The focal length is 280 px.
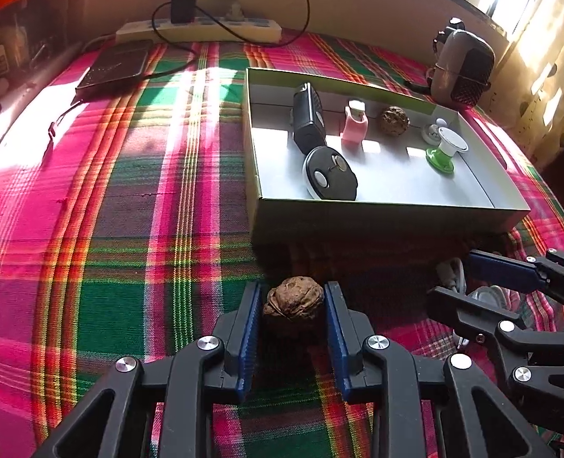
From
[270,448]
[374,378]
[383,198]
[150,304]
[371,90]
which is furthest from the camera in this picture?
[371,90]

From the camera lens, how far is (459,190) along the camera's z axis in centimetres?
21.5

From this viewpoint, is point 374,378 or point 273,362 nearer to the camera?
point 374,378

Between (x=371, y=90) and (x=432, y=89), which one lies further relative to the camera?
(x=432, y=89)

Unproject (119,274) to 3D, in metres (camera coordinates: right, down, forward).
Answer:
(-0.082, 0.024, 0.122)

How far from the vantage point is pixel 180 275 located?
0.13 m

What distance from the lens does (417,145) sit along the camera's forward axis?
24.1 centimetres

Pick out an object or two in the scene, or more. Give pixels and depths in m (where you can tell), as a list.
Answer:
- bench (67,229): 0.127 m
- pale curtain (559,50)

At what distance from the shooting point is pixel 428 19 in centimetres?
42.1

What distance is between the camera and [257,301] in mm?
108

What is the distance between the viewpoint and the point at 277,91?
0.22m

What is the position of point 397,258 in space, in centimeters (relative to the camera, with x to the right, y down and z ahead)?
(7.0, 1.8, 15.8)

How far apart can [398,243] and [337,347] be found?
104 millimetres

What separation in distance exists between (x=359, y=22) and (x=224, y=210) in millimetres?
535

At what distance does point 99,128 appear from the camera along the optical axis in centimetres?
18.0

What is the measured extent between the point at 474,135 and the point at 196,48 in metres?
0.36

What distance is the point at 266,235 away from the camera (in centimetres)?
14.0

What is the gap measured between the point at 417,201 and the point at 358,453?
0.17m
